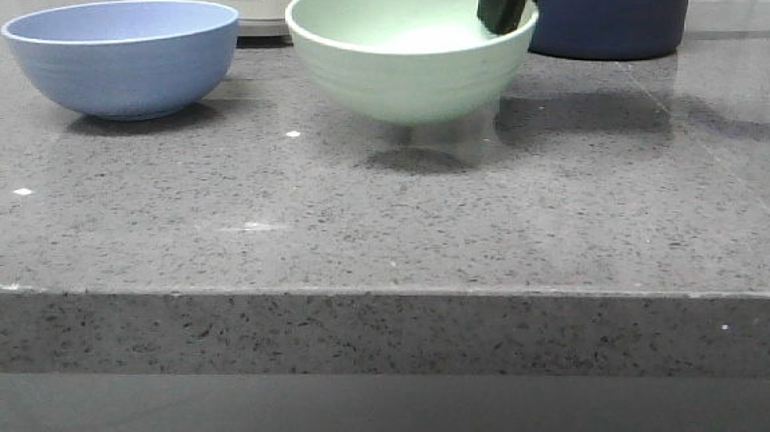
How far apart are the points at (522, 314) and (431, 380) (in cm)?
6.1
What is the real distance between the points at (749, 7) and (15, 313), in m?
0.874
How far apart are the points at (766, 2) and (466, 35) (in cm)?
62.2
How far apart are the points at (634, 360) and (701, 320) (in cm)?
2.9
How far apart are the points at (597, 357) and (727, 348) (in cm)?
4.9
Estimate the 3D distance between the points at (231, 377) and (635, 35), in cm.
41.4
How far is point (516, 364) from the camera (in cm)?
25.5
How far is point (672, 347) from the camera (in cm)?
25.1
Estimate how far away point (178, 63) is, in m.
0.376
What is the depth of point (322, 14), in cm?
39.2
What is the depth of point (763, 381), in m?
0.285
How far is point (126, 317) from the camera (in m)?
0.248
